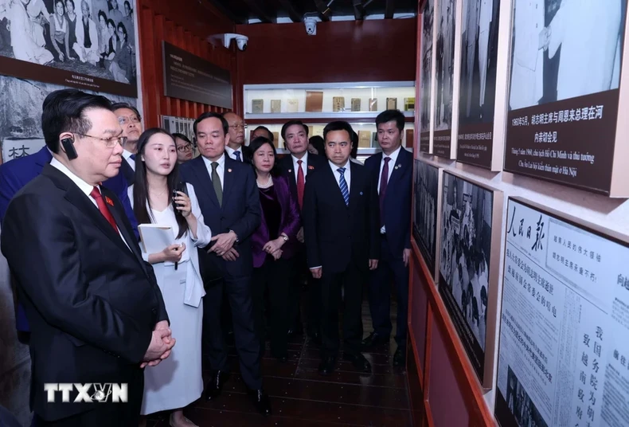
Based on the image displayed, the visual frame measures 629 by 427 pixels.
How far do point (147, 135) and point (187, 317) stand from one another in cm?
104

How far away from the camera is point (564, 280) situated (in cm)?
60

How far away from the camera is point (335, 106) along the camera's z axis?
6082mm

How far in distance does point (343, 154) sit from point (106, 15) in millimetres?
2211

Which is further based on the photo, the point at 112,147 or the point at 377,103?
the point at 377,103

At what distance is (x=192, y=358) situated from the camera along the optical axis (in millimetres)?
2344

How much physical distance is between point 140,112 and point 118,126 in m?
2.47

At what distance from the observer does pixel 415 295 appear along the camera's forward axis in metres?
2.74

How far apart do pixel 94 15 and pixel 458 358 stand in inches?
134

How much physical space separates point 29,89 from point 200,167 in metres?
1.10

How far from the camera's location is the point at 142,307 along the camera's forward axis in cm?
157

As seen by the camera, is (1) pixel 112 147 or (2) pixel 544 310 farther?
(1) pixel 112 147

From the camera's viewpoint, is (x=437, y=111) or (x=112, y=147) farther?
(x=437, y=111)

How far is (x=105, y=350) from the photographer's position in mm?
1425

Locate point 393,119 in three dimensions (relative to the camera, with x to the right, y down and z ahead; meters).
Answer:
(0.62, -0.74, 3.20)

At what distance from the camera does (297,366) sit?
325cm

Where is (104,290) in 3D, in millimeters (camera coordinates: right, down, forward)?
(-747, 273, 1445)

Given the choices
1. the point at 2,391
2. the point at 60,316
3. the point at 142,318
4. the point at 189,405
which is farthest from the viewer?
the point at 189,405

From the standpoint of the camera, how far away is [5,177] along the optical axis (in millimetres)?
2029

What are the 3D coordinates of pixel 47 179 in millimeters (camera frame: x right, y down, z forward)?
(-907, -115, 1379)

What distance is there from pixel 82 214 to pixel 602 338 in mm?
1466

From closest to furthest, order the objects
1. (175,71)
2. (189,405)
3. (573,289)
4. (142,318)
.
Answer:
1. (573,289)
2. (142,318)
3. (189,405)
4. (175,71)

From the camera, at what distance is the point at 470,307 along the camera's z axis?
112 centimetres
